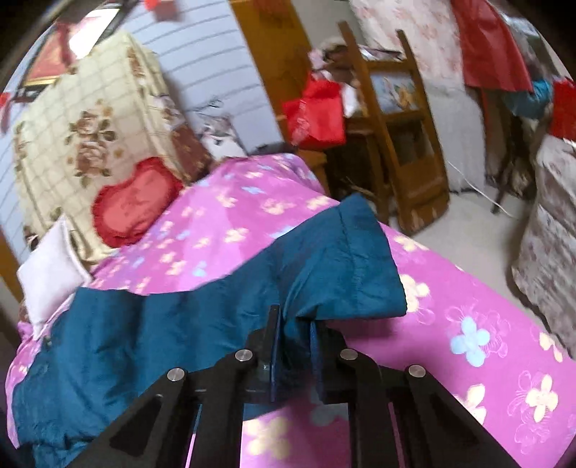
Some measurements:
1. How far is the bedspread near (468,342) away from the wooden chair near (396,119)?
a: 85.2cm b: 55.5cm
a
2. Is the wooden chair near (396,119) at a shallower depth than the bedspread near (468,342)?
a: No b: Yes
a
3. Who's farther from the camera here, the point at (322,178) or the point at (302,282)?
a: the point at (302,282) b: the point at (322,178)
b
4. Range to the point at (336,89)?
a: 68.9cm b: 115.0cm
a
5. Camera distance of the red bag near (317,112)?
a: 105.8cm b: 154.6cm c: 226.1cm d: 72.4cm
d
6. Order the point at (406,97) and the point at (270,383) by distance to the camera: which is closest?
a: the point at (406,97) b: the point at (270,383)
b
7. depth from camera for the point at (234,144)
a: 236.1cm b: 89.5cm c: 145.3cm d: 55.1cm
b
